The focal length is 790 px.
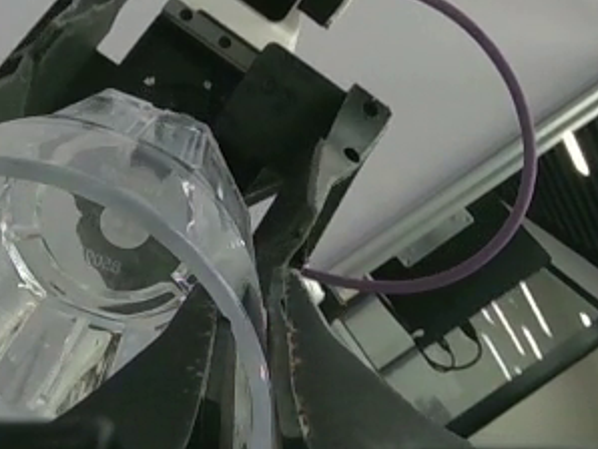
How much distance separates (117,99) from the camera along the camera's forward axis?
305 millimetres

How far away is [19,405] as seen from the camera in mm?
169

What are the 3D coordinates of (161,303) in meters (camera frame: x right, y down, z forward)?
(-0.034, 0.019, 0.192)

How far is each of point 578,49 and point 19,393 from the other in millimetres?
910

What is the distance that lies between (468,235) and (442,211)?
0.138 m

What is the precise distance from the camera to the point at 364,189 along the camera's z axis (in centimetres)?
94.2

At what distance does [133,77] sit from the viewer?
1.054 feet

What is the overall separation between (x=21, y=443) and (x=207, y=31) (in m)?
0.314

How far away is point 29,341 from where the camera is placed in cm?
17.8

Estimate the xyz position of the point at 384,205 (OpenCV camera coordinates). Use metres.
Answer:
(0.102, -0.024, 0.960)

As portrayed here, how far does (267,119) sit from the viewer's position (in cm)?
32.4

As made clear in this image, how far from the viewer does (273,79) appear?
1.082 feet

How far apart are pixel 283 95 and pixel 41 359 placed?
0.182m

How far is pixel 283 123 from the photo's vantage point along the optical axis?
1.071 feet

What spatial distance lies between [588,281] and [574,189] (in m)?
0.636

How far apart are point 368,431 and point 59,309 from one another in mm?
163

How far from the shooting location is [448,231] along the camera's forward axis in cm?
108.0

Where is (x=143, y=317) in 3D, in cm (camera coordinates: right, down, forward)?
(-3.8, 2.3, 19.2)
